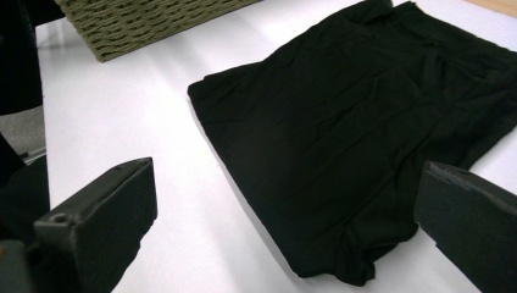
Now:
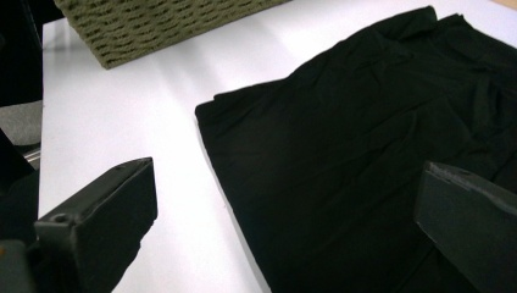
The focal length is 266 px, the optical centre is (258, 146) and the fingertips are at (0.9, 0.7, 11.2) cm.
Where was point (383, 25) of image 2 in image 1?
[348, 11]
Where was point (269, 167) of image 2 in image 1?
[255, 129]
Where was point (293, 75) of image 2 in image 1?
[272, 55]
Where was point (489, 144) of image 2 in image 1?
[434, 98]
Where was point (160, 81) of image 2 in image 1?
[153, 69]
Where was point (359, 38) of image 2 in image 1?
[328, 22]
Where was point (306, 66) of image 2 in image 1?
[284, 48]
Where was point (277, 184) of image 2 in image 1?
[263, 142]
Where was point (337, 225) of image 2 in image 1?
[314, 167]
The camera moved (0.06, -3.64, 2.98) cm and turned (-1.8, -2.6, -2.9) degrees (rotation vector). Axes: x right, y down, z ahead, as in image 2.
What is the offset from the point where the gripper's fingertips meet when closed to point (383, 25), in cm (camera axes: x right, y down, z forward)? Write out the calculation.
Same point in image 1: (348, 11)
Lens distortion: small
Corrected for the turn = (348, 11) rotated by (1.8, 2.6, 2.9) degrees = (371, 3)
Shift in y = 3 − 25 = -22 px
Pixels from centre = 3 − 146 = -143 px
Depth = (focal length × move down − pixels from centre × move ahead) ÷ shift = (266 × (-3.64) − (-143) × 2.98) ÷ (-22) = (-968.24 − (-426.14)) ÷ (-22) = -542.1 ÷ (-22) = 24.6 cm
Right of the camera ≈ 11.7 cm
Down from the camera ≈ -11.3 cm
From the fingertips = (right, down, depth) − fingertips = (11.7, -11.3, 24.6) − (0.9, 0.7, 11.2) = (10.8, -12.0, 13.4) cm
Would closing now pinch that exact spot? no
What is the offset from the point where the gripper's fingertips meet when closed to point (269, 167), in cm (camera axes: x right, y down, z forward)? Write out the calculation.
Same point in image 1: (255, 129)
Lens distortion: small
Corrected for the turn = (255, 129) rotated by (1.8, 2.6, 2.9) degrees = (268, 121)
Shift in y = 121 − 167 = -46 px
Pixels from centre = 121 − 146 = -25 px
Depth = (focal length × move down − pixels from centre × move ahead) ÷ shift = (266 × (-3.64) − (-25) × 2.98) ÷ (-46) = (-968.24 − (-74.5)) ÷ (-46) = -893.74 ÷ (-46) = 19.4 cm
Right of the camera = (x − centre x) × depth ÷ focal length = (269 − 258) × 19.4 ÷ 266 = 0.8 cm
Down from the camera = (y − centre y) × depth ÷ focal length = (167 − 146) × 19.4 ÷ 266 = 1.5 cm
From the fingertips = (right, down, depth) − fingertips = (0.8, 1.5, 19.4) − (0.9, 0.7, 11.2) = (-0.1, 0.8, 8.2) cm
Would closing now pinch that exact spot? no
